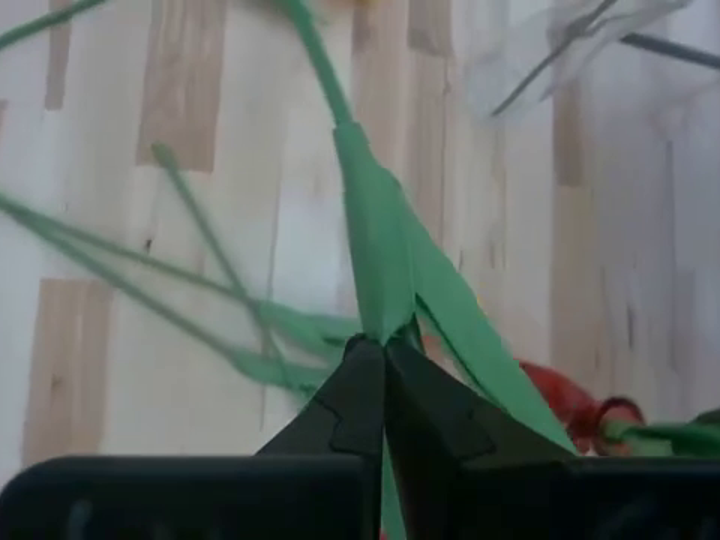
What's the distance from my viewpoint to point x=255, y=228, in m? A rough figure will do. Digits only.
0.31
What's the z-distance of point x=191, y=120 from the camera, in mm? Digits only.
302
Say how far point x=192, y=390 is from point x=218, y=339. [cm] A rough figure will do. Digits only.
3
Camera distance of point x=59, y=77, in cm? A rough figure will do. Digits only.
28
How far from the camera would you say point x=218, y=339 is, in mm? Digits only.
296
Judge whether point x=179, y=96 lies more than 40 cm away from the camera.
no
